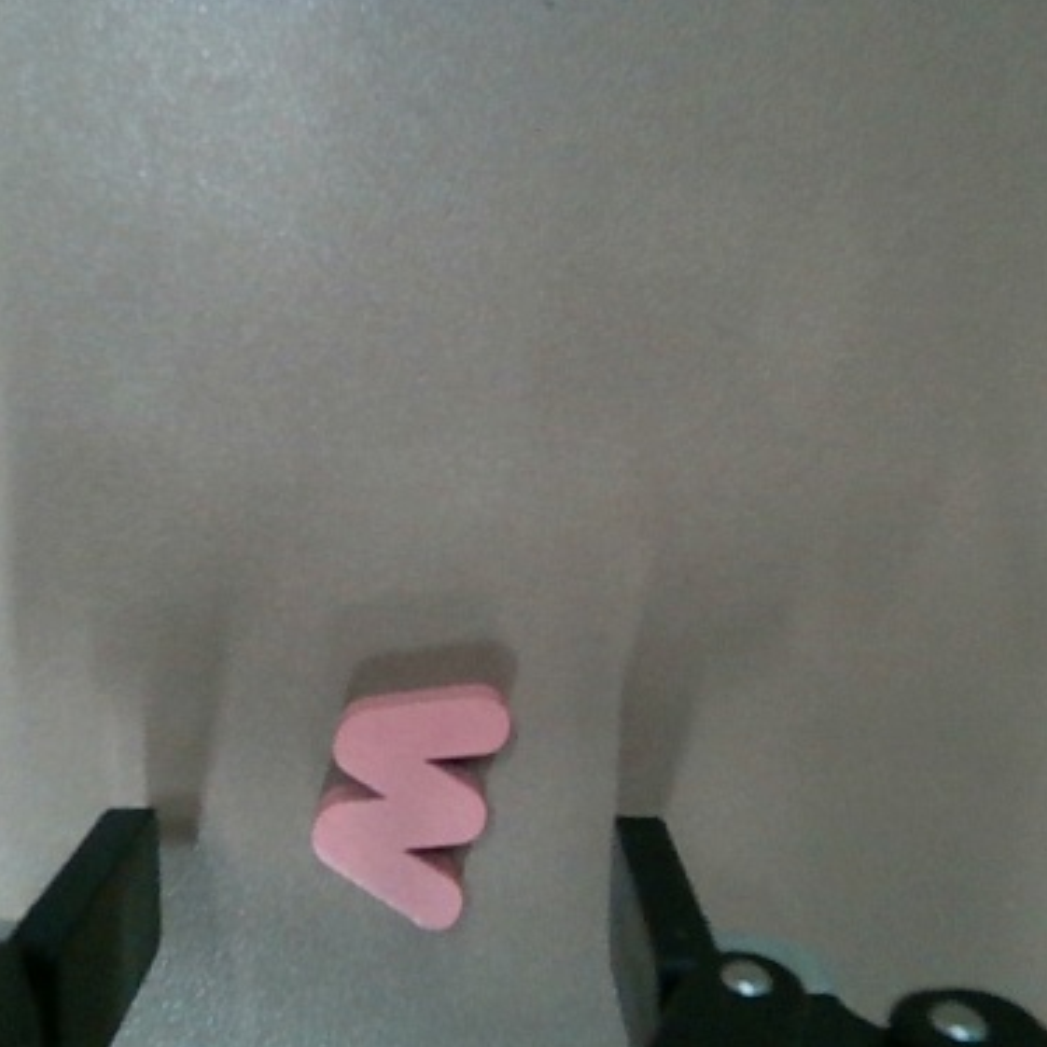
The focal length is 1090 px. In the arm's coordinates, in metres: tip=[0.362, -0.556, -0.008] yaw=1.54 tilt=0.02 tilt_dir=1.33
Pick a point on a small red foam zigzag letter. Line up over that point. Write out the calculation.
Small red foam zigzag letter: at (370, 835)
Where the gripper would land: (382, 892)
Gap right in the picture: about -0.001 m
Gap up in the picture: about 0.012 m
Picture right, in the arm's axes = (cos(yaw), sin(yaw)) = (cos(1.54), sin(1.54)) = (0.031, 1.000)
Picture up, in the arm's axes = (-sin(yaw), cos(yaw)) = (-1.000, 0.031)
Move = gap right * picture right + gap up * picture up = -0.001 * (0.031, 1.000) + 0.012 * (-1.000, 0.031) = (-0.012, -0.001) m
New position = tip + move = (0.362, -0.556) + (-0.012, -0.001) = (0.350, -0.557) m
Length of the move = sqrt((-0.012)^2 + (-0.001)^2) = 0.012 m
Already lined up (within 0.02 m)? 0.012 < 0.02, so yes
